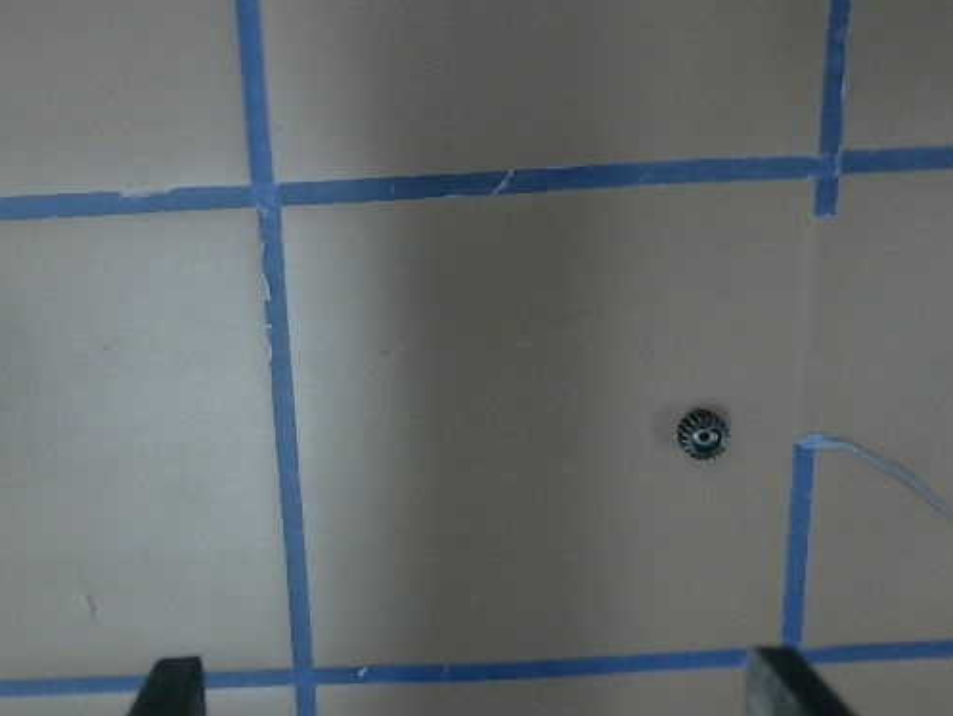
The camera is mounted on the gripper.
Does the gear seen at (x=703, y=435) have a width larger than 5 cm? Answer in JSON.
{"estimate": false}
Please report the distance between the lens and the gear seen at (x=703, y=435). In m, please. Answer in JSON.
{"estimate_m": 0.409}
